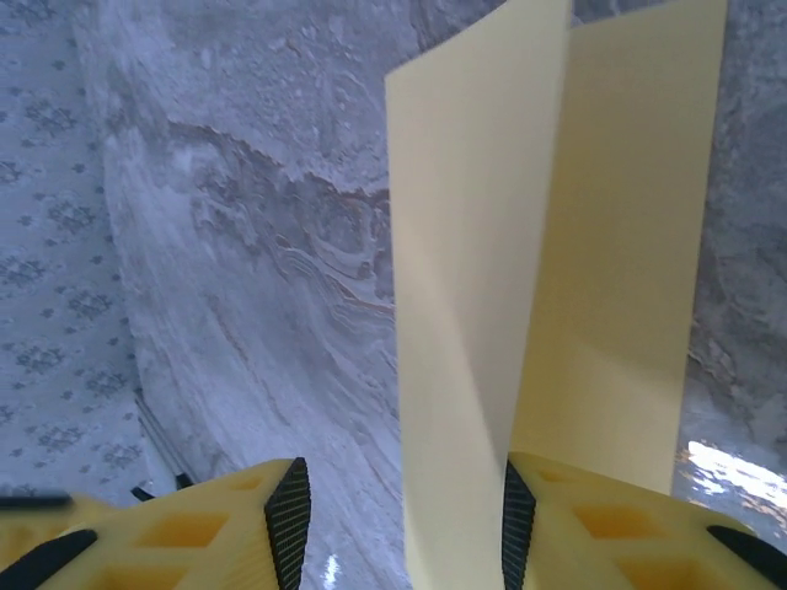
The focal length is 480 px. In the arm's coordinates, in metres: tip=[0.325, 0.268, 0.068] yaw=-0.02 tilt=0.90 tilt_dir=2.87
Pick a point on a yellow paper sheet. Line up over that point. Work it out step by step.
Yellow paper sheet: at (610, 325)
Where the gripper would land: (560, 394)
Gap right in the image ≈ 0.012 m
Gap up in the image ≈ 0.022 m
Image right, in the arm's axes = (cos(yaw), sin(yaw)) = (cos(-0.02), sin(-0.02)) = (1.000, -0.020)
Image up, in the arm's axes = (-sin(yaw), cos(yaw)) = (0.020, 1.000)
Move = gap right · image right + gap up · image up = 0.012 · (1.000, -0.020) + 0.022 · (0.020, 1.000) = (0.012, 0.022) m
New position = tip + move = (0.325, 0.268) + (0.012, 0.022) = (0.337, 0.290) m
Distance to move = √(0.012² + 0.022²) = 0.025 m
Already lined up (within 0.02 m)? 0.025 ≥ 0.02, so no
